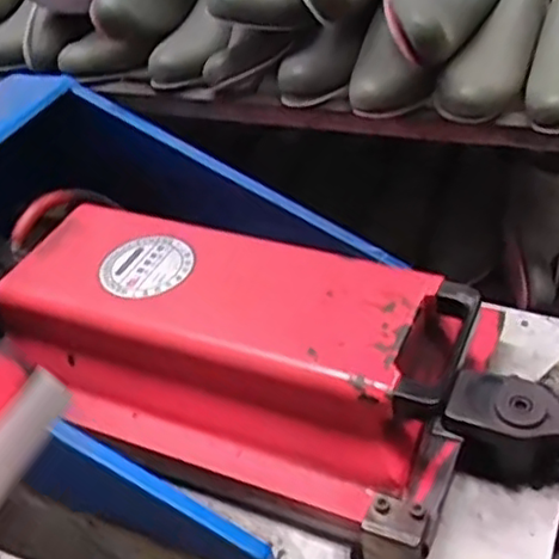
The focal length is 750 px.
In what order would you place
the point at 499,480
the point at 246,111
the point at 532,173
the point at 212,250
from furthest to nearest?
the point at 532,173 > the point at 246,111 > the point at 212,250 > the point at 499,480

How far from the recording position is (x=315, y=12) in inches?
30.28

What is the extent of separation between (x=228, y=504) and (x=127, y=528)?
0.094m

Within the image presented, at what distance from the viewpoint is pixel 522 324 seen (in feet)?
2.751

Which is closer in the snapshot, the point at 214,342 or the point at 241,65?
the point at 214,342

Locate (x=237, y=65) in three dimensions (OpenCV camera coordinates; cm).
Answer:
(-5.1, -25.7, 89.5)

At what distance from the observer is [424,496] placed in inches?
24.81

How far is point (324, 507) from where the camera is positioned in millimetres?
640

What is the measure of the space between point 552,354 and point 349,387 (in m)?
0.303

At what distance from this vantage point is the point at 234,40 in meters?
0.885

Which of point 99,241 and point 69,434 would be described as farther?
point 99,241

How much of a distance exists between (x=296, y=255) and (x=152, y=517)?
28.3 cm

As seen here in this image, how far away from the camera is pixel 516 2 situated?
2.719 ft

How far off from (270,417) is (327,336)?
0.291 ft

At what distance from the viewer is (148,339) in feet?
2.284

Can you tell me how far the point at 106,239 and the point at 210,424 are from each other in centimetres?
24.0

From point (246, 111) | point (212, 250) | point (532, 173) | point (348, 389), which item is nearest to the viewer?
point (348, 389)

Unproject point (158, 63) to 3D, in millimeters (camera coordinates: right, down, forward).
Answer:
(-147, -261, 905)

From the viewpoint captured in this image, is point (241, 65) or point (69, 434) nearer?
point (69, 434)

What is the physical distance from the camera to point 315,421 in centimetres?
64.5

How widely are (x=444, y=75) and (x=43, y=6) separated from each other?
501 millimetres

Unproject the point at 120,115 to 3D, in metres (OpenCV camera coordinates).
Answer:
(-0.195, -0.201, 0.913)

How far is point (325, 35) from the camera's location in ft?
2.602
